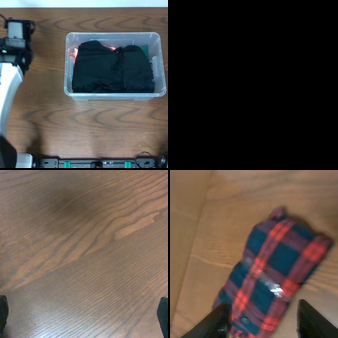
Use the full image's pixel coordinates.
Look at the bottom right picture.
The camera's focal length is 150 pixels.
What forward distance along the approach axis separates the fingertips from the plaid cloth near <273, 271>? Tell me briefly.
Answer: About 17.0cm, forward only.
right shift needed to reach the plaid cloth near <273, 271>?
Answer: yes
